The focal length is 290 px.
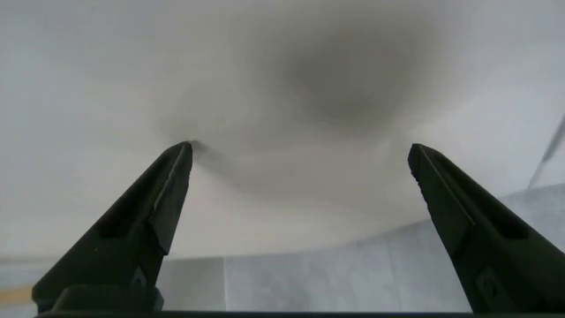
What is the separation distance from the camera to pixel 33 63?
0.098m

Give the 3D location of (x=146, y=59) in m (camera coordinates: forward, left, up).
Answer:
(0.103, 0.048, 0.035)

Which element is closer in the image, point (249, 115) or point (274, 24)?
point (274, 24)

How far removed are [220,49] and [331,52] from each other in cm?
4.2

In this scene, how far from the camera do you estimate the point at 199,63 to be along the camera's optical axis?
0.108 metres

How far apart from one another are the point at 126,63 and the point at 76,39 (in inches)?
0.62

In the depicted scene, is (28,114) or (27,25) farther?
(28,114)

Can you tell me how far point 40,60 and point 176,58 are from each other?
44mm

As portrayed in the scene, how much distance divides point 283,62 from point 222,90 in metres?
0.030

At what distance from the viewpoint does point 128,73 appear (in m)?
0.108

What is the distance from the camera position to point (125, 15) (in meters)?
0.086

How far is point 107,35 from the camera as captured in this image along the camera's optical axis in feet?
0.301

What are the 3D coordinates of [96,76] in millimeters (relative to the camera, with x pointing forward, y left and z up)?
(107, 69, 31)

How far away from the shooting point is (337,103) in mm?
144

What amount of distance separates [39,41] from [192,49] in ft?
0.151

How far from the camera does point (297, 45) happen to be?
10.7 centimetres

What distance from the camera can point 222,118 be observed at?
0.460 ft

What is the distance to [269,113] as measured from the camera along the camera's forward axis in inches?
5.63

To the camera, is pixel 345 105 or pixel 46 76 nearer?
pixel 46 76

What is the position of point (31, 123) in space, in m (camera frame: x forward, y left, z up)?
(0.126, 0.110, 0.016)
